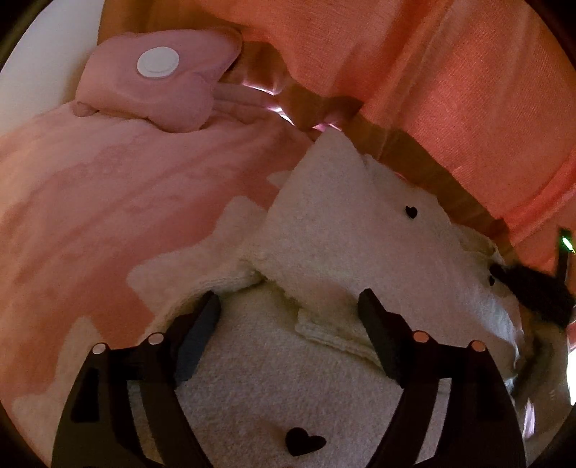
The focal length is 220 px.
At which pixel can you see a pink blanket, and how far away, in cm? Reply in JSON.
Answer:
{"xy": [108, 201], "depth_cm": 12.2}

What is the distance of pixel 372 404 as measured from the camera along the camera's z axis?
95mm

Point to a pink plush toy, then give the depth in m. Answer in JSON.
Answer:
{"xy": [158, 89], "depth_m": 0.171}

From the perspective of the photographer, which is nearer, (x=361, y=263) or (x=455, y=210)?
(x=361, y=263)

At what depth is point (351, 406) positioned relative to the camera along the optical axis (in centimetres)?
9.1

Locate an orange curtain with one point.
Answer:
[468,89]

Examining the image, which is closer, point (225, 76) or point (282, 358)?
point (282, 358)

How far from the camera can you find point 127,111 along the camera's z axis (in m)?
0.17

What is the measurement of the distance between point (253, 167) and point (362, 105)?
0.16 meters

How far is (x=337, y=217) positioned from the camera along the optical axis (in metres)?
0.16

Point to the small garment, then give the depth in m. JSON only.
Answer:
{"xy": [345, 230], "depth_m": 0.156}

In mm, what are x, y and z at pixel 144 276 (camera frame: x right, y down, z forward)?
(-84, 24, 108)

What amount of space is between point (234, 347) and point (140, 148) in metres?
0.19

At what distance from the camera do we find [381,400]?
0.10m

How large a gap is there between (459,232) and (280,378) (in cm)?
32.1

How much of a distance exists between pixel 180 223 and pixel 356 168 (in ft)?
0.54

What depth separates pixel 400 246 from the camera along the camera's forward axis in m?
0.18

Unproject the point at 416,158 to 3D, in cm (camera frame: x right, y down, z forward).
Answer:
(17.2, -10.4, 24.7)

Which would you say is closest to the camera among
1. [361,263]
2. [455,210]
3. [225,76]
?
[361,263]

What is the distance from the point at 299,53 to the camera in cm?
17.6

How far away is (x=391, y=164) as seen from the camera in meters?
0.28
